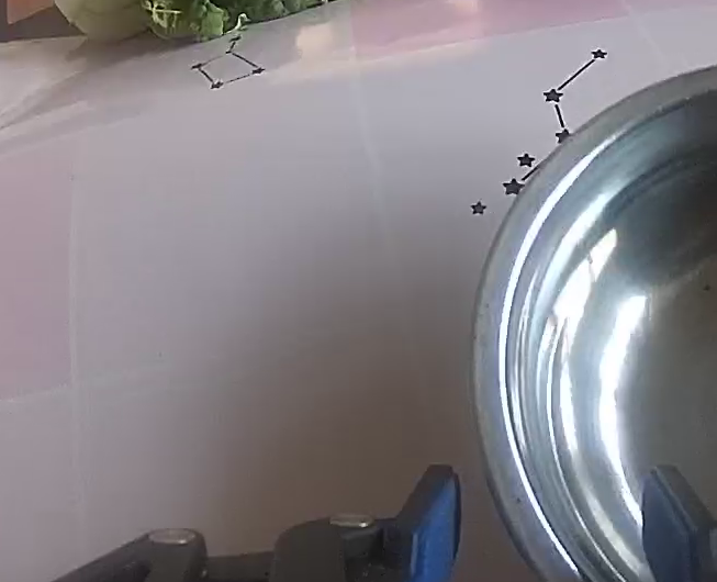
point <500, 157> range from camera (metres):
0.24
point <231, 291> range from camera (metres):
0.24
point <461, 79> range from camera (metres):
0.26
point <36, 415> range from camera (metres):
0.23
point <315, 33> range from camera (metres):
0.30
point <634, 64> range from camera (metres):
0.25
